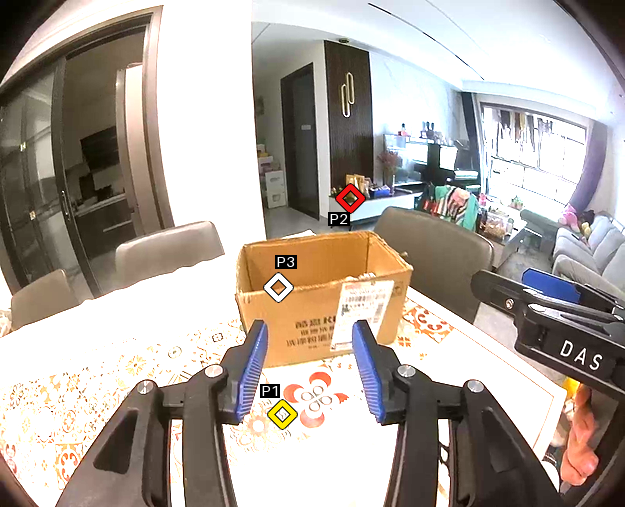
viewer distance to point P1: 28 centimeters.
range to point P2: 246 centimeters.
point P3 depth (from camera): 44 centimeters.
